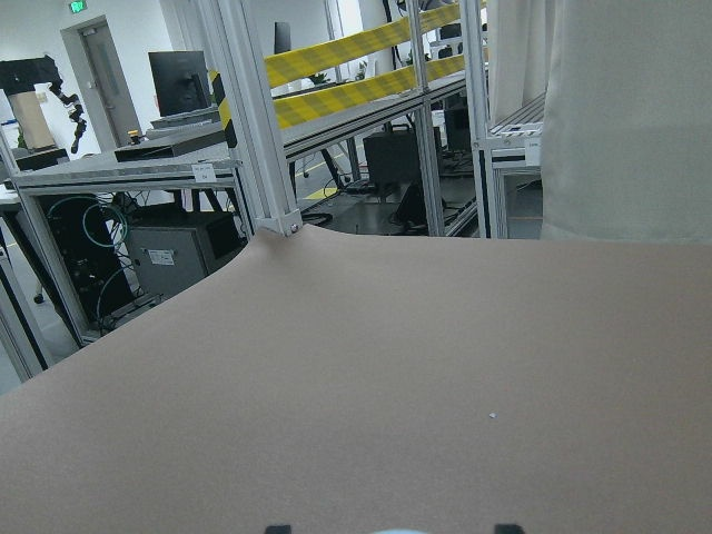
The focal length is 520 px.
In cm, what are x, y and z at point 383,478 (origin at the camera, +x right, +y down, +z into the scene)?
(1.1, 8.8, 21.5)

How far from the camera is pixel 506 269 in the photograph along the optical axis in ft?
1.239

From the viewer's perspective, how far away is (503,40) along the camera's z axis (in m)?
1.204

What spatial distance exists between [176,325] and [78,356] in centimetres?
6.8

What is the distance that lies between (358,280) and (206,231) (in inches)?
66.17

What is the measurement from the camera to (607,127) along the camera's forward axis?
2.888 ft

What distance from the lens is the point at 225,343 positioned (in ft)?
1.146

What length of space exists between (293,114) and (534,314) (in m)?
1.383

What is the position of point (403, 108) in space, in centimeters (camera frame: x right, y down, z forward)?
(18.8, -64.1, 205.8)

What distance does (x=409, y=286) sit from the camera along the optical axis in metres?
0.381

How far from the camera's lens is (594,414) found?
0.227 meters

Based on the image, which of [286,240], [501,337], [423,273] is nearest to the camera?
[501,337]

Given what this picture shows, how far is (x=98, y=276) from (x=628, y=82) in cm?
215.3

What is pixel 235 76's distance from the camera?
454mm

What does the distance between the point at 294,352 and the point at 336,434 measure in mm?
87

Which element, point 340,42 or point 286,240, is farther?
point 340,42

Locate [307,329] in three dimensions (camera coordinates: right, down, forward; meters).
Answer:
(-0.033, 0.041, 0.348)

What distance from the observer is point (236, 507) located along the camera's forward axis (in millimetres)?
215

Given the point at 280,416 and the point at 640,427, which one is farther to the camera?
the point at 280,416

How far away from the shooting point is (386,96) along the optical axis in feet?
6.762

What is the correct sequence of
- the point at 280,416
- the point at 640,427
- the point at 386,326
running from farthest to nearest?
the point at 386,326, the point at 280,416, the point at 640,427

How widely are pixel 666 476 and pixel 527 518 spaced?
55mm

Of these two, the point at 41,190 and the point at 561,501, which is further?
the point at 41,190
